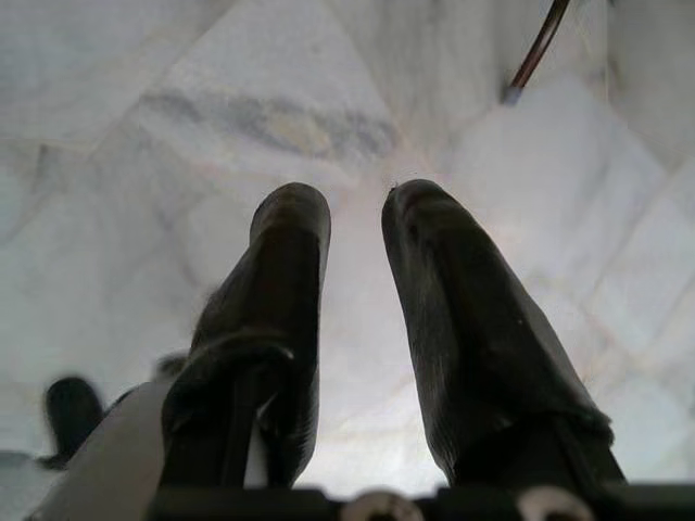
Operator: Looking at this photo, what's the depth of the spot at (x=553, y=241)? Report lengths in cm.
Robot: 71.0 cm
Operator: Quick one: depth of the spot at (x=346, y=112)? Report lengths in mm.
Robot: 651 mm
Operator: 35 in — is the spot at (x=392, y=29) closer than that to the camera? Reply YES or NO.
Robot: YES
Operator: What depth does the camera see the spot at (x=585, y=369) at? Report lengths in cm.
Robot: 71.8 cm
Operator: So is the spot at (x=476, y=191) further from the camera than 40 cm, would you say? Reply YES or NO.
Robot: YES
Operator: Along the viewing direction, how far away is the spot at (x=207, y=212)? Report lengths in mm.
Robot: 621 mm
